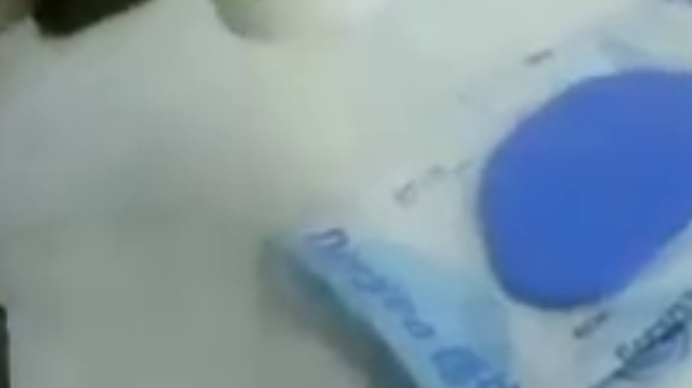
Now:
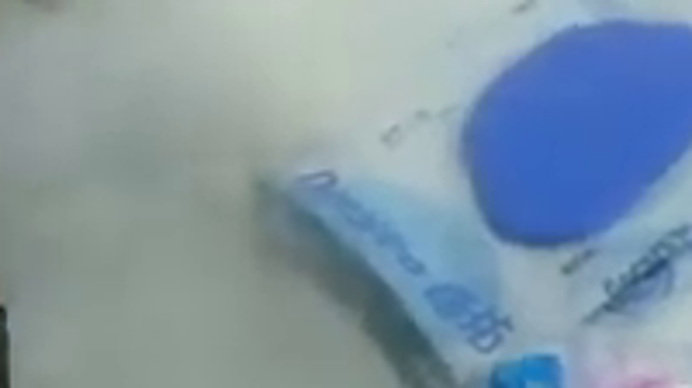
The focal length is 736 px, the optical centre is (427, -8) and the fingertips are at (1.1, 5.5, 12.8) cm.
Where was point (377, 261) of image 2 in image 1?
[383, 326]
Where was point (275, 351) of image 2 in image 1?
out of view
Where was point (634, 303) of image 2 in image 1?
[649, 368]
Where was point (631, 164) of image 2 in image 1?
[649, 220]
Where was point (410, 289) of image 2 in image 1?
[416, 354]
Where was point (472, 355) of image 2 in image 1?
out of view
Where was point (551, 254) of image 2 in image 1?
[564, 317]
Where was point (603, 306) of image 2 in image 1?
[616, 373]
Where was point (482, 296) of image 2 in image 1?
[491, 361]
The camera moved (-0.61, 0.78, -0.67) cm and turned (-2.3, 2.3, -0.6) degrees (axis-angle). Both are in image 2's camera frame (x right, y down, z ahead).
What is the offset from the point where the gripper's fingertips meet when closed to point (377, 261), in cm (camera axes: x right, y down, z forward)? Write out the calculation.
Same point in image 1: (383, 326)
Lens distortion: too large to triangulate
Estimated depth ≈ 19.3 cm
Right of the camera ≈ -1.4 cm
Down from the camera ≈ 7.4 cm
Offset = (right, down, depth) - fingertips = (-1.4, 7.4, 19.3) - (1.1, 5.5, 12.8) = (-2.5, 1.9, 6.5) cm
Is that point where the fingertips would close? no
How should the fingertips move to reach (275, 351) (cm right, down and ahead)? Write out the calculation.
Same point in image 1: out of view, so can't triangulate
Estimated depth ≈ 19.6 cm
Right of the camera ≈ -4.5 cm
Down from the camera ≈ 10.6 cm
Offset = (right, down, depth) - fingertips = (-4.5, 10.6, 19.6) - (1.1, 5.5, 12.8) = (-5.6, 5.1, 6.8) cm
Is that point where the fingertips would close? no
